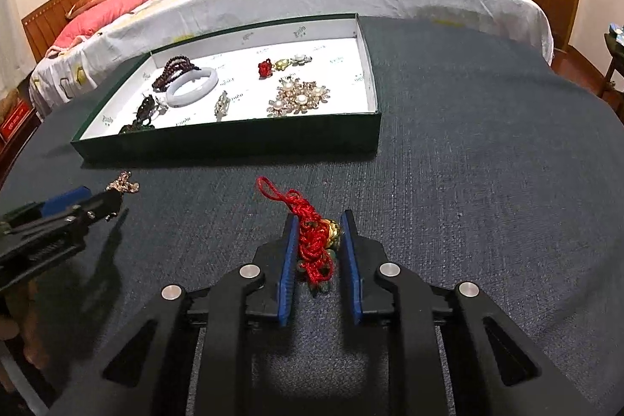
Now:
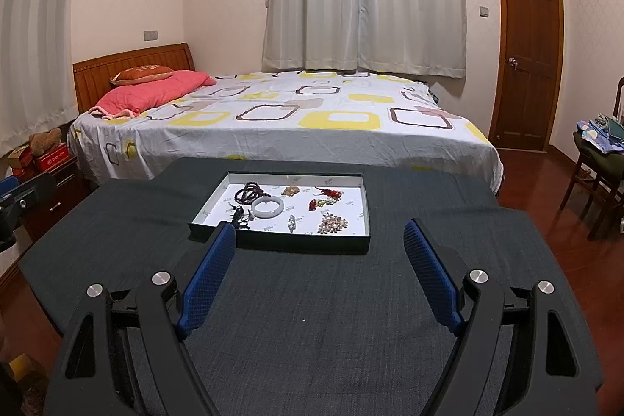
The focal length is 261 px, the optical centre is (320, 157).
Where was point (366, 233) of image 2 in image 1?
[371, 108]
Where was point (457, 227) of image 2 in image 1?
[537, 106]
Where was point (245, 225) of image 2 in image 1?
[149, 123]
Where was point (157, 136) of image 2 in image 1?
[100, 47]
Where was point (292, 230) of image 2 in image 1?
[221, 116]
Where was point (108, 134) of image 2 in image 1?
[59, 69]
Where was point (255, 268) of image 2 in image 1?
[143, 207]
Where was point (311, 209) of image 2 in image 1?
[263, 75]
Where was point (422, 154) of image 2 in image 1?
[448, 3]
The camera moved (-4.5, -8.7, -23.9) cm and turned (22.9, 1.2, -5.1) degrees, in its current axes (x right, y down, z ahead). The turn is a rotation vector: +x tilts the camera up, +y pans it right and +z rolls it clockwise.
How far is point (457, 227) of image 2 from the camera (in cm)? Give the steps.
Same point in image 1: (537, 106)
Lens distortion: too large to triangulate
Depth by eye: about 44.1 cm
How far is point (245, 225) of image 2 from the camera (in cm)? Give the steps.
Same point in image 1: (149, 123)
Lens distortion: too large to triangulate
Depth by eye: about 46.6 cm
